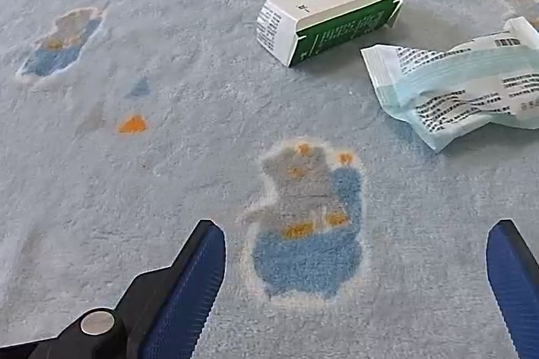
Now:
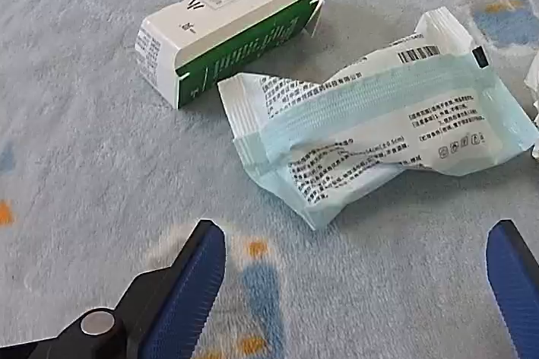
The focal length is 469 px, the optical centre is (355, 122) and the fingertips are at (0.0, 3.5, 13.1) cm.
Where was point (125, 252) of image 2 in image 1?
[243, 154]
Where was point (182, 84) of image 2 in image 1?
[299, 44]
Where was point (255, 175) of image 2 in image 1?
[346, 113]
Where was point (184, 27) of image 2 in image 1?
[299, 7]
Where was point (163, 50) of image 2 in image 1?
[283, 21]
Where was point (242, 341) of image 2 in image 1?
[329, 216]
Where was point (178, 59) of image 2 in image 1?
[297, 26]
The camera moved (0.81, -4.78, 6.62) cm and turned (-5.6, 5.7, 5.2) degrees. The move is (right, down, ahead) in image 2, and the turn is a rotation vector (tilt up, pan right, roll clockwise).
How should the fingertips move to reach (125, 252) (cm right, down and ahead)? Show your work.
Match in image 1: (243, 154)
Lens distortion: too large to triangulate
Depth ~ 15.1 cm
Right of the camera ~ -8.4 cm
Down from the camera ~ 4.7 cm
Offset = (right, down, depth) - fingertips = (-8.4, 4.7, 15.1) - (0.0, 3.5, 13.1) = (-8.4, 1.2, 2.0) cm
Between the fingers? no
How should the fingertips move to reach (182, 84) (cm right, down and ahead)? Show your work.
Match in image 1: (299, 44)
Lens distortion: small
Without the rotation = (299, 44) rotated by (5.6, -5.7, -5.2) degrees = (240, 2)
Parallax in y = 2 - 84 = -82 px
Pixels from centre = 2 - 122 = -120 px
Depth = (focal length * move down - pixels from centre * move ahead) / parallax = (469 * (-4.78) - (-120) * 6.62) / (-82) = (-2241.82 - (-794.4)) / (-82) = -1447.42 / (-82) = 17.7 cm
Right of the camera ~ -6.9 cm
Down from the camera ~ -1.5 cm
Offset = (right, down, depth) - fingertips = (-6.9, -1.5, 17.7) - (0.0, 3.5, 13.1) = (-6.9, -5.0, 4.6) cm
Between the fingers? no
